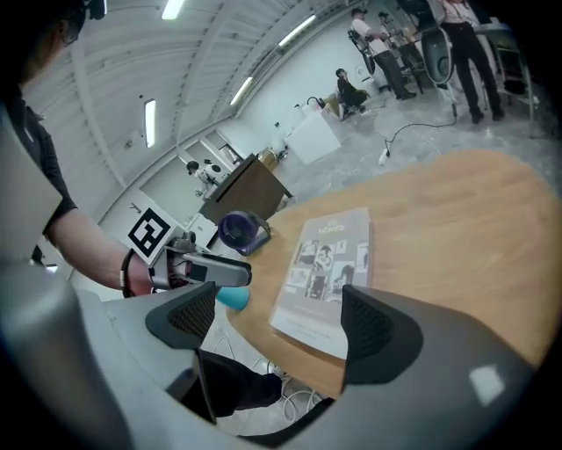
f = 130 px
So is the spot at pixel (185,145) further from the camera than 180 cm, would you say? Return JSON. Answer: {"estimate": true}
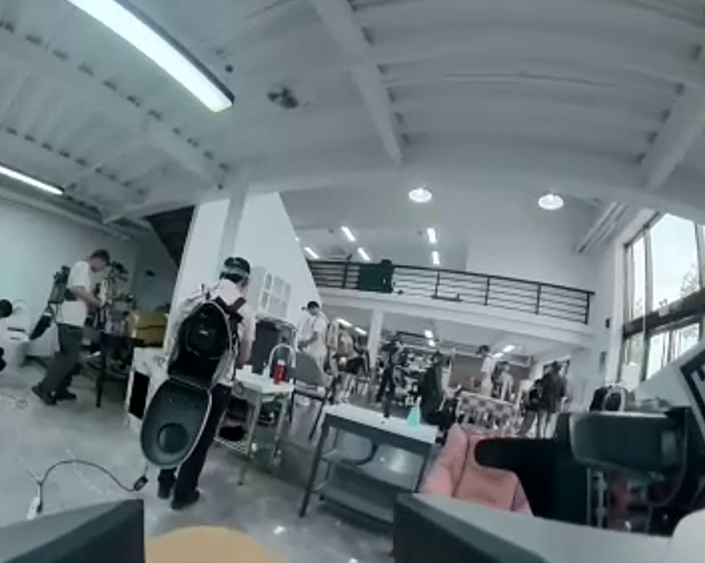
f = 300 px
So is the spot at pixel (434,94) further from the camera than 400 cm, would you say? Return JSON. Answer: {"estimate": false}
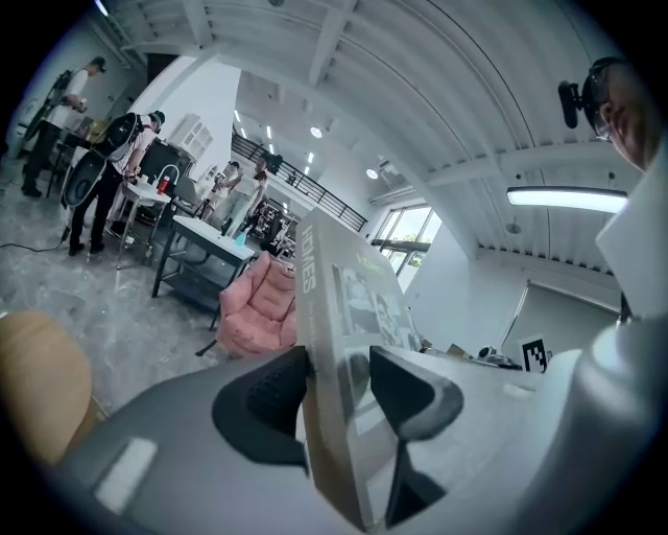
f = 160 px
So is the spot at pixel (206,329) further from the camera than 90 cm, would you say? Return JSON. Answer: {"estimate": true}
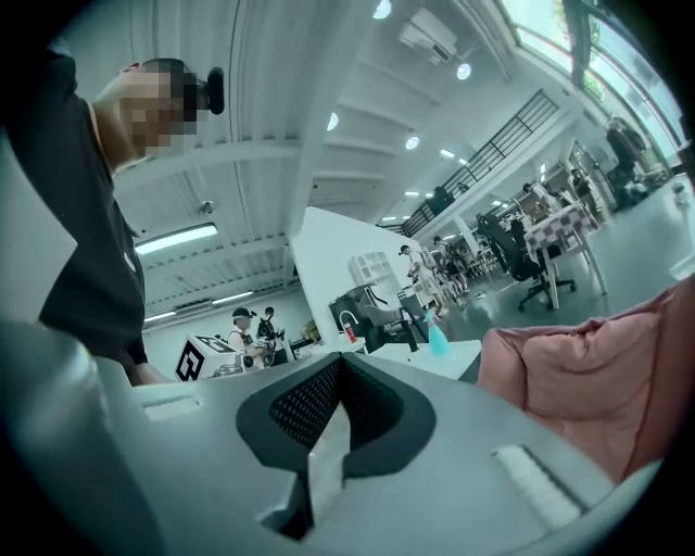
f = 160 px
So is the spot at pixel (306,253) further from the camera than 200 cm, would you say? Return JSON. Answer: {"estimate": true}
